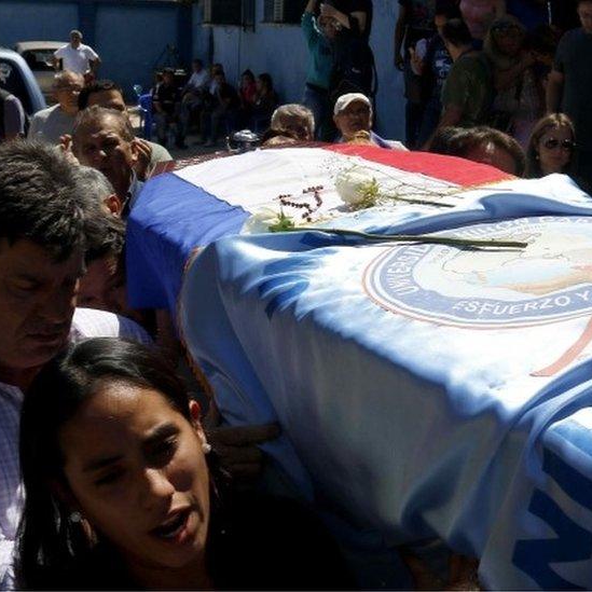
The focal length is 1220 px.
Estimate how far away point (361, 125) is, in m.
5.742
